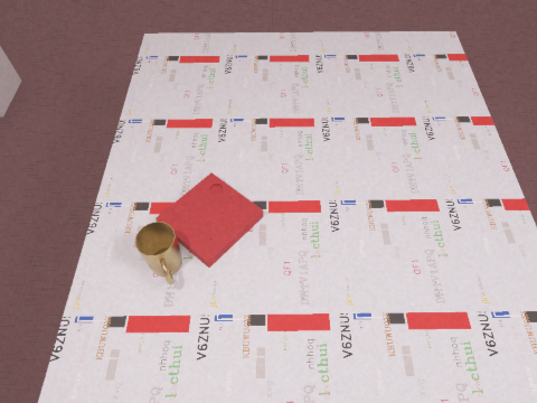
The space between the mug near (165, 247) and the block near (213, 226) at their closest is 14 millimetres.
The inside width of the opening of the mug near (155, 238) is 72 millimetres.
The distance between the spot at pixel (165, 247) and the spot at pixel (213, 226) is 110 millimetres.
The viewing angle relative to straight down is 35°.
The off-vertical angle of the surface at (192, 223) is 90°.
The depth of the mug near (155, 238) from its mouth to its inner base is 94 millimetres.
